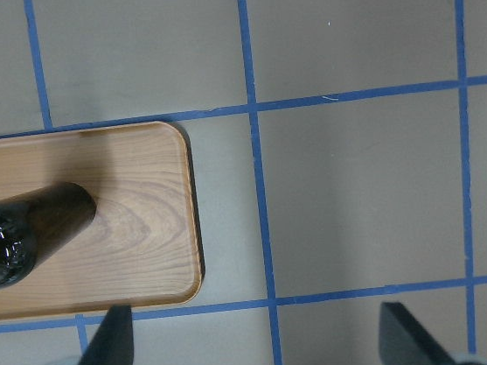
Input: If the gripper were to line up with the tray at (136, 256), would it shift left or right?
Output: I'd say left.
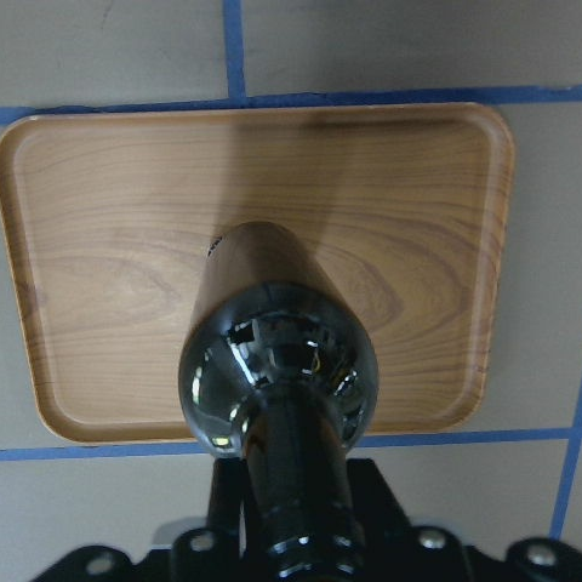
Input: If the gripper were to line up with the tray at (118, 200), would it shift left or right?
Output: I'd say left.
